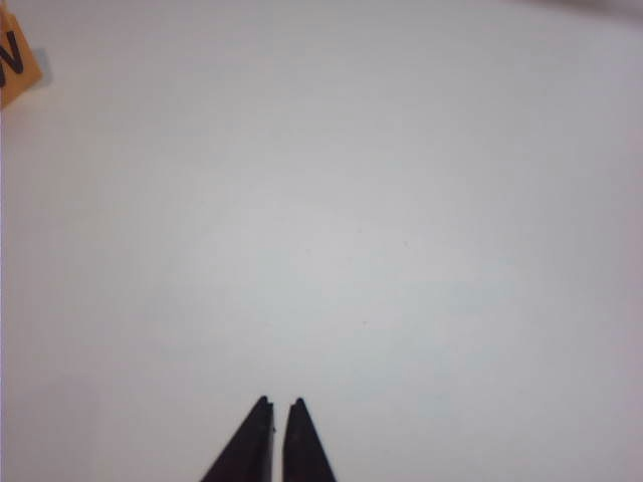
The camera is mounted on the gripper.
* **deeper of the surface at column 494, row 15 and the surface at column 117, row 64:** The surface at column 494, row 15.
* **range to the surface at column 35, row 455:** 19.6 centimetres.
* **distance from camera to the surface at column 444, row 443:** 20.9 centimetres.
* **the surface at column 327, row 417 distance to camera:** 21.4 centimetres.
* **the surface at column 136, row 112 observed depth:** 34.4 centimetres.
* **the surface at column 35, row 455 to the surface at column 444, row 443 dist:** 18.0 centimetres.
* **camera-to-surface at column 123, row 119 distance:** 33.8 centimetres.
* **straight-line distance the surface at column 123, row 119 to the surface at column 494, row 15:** 37.8 centimetres.
